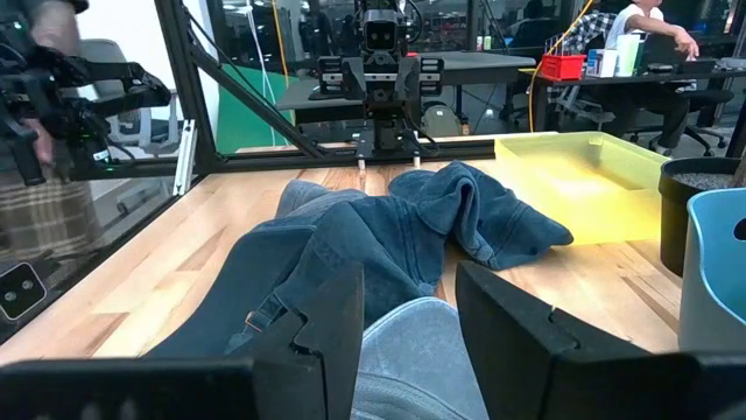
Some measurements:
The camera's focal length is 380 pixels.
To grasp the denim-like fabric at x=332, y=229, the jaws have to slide left.
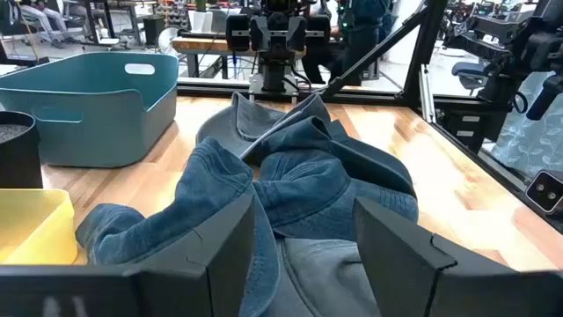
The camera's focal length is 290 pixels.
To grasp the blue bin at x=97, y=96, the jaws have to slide left.
